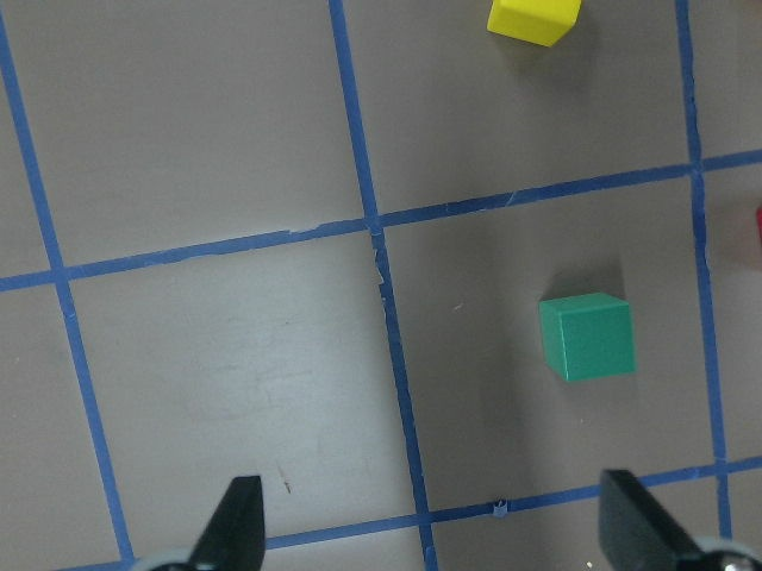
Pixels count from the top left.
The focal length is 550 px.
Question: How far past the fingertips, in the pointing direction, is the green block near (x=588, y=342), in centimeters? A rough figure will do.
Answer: Around 21 cm to go.

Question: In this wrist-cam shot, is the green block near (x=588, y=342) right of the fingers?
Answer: yes

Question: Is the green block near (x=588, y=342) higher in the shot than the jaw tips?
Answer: Yes.

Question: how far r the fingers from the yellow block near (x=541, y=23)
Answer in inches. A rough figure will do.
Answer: I estimate 12 in.

